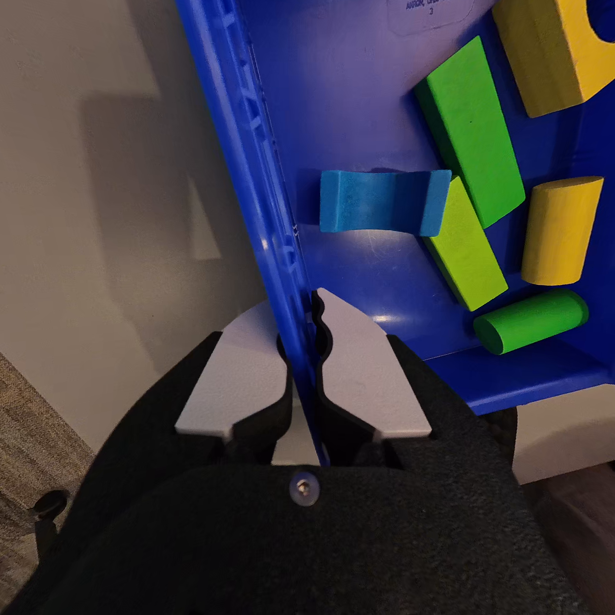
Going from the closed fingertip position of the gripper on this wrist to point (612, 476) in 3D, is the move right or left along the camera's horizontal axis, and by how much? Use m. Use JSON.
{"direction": "right", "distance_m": 0.416}

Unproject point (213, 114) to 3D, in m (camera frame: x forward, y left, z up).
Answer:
(0.067, 0.025, 0.050)

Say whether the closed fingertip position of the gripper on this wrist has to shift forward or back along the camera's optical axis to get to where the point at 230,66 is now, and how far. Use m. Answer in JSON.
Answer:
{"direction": "back", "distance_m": 0.073}

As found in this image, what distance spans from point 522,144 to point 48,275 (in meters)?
0.303

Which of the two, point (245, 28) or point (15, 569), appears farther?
point (15, 569)

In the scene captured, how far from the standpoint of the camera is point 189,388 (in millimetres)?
73

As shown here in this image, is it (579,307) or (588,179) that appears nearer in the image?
(588,179)

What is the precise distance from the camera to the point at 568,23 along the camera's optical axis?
11.2 cm

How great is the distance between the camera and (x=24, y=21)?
0.116 m

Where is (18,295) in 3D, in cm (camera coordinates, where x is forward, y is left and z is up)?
(16.4, 18.3, 0.8)

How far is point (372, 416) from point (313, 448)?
213 mm

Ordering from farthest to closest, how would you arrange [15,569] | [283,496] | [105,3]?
1. [15,569]
2. [105,3]
3. [283,496]

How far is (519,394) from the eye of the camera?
0.582 ft

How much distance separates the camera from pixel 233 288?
0.581 feet

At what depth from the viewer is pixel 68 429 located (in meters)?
1.091

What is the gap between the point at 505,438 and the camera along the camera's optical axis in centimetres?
24.4

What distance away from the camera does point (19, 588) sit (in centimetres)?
148.2

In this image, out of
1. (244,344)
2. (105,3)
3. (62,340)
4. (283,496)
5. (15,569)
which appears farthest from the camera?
(15,569)

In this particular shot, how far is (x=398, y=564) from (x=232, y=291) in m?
0.161

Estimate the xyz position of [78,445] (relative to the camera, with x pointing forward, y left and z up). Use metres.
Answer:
(1.129, 1.001, -0.603)

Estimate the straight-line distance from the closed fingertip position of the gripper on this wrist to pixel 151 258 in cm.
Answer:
10.2

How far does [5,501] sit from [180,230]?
6.433 ft

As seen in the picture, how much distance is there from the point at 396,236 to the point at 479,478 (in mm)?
147

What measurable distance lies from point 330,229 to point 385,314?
0.287 ft

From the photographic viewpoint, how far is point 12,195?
142mm

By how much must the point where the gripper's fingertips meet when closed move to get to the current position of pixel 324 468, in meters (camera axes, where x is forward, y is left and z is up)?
(-0.092, -0.004, -0.041)

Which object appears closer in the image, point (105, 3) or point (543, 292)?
point (105, 3)
